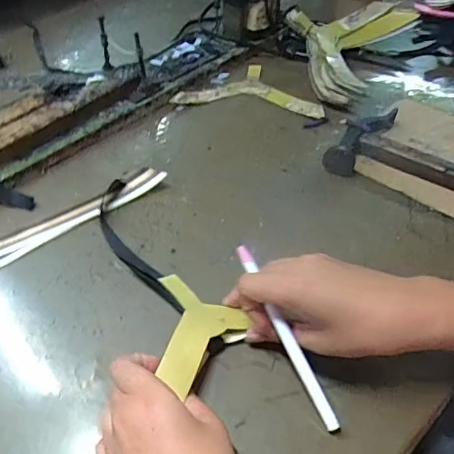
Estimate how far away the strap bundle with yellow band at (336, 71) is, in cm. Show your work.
Edges: (285, 16), (419, 16)
Actual size across the line of sight ≈ 19.0 cm
Apparent size = 419 − 285 = 134 px
Focal length ≈ 450 px
Distance from the camera = focal length × actual size / apparent size = 450 × 19.0 / 134 = 63.8 cm
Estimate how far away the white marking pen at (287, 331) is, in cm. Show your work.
Edges: (238, 246), (336, 432)
Actual size across the line of sight ≈ 15.2 cm
Apparent size = √((336 − 238)² + (432 − 246)²) = 210 px
Distance from the camera = focal length × actual size / apparent size = 450 × 15.2 / 210 = 32.6 cm
